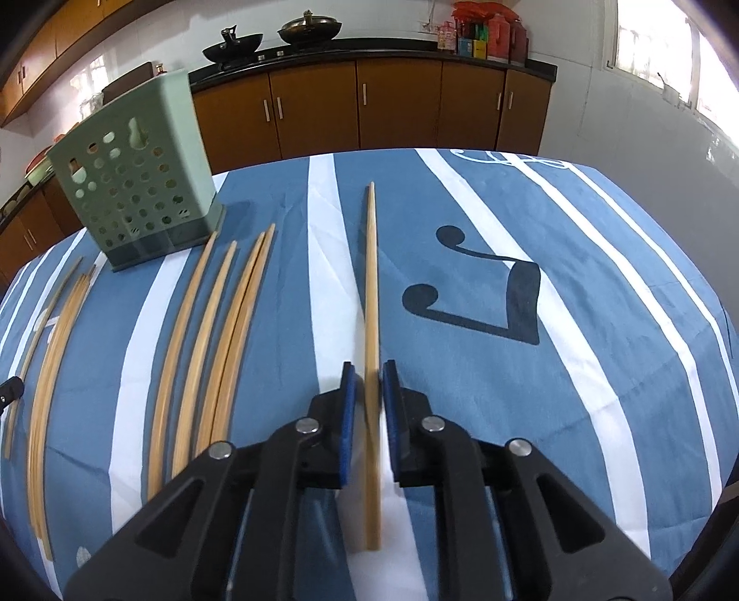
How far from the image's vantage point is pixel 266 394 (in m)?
0.126

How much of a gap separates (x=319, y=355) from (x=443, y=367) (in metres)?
0.062

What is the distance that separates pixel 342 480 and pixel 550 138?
6.456 feet

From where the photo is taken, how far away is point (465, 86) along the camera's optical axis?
1067 mm

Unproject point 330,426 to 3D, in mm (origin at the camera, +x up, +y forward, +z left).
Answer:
(-39, 82, 12)

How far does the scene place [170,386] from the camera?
124 mm

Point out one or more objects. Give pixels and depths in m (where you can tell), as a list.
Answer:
- tablecloth (578, 370): 0.126 m
- window (684, 51)

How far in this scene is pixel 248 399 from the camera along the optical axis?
12.4 cm

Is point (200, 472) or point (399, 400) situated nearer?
point (200, 472)

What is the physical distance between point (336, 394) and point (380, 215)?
161mm

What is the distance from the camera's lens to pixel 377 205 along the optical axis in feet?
0.759

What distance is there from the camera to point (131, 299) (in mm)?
169

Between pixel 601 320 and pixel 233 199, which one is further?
pixel 233 199

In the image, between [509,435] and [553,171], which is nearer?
[509,435]

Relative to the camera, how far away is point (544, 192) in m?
0.267

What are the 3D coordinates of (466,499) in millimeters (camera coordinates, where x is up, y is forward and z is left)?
(-44, 50, -22)

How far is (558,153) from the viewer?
4.153ft

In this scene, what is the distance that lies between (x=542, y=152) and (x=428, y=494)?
1.991 meters
